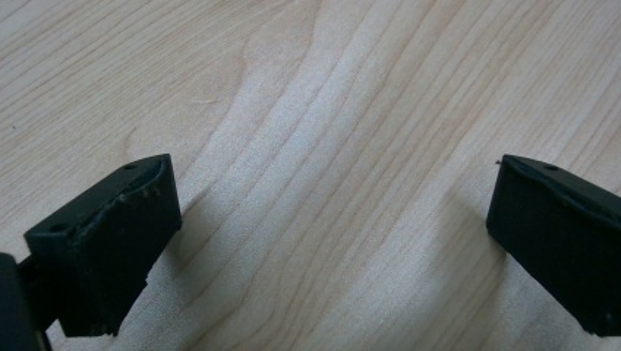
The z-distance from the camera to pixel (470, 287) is 0.088 metres.
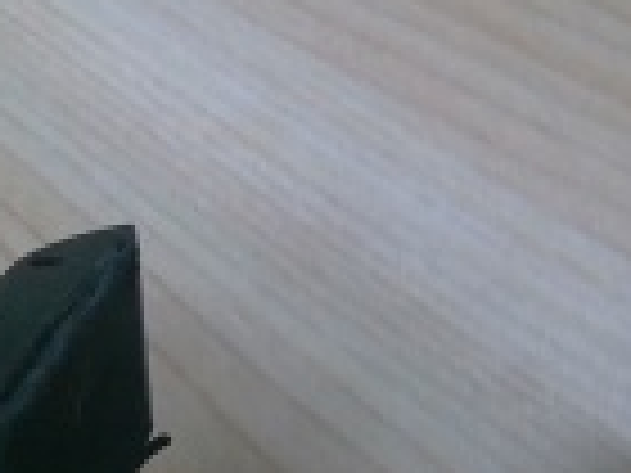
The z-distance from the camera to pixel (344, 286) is 0.127 metres.
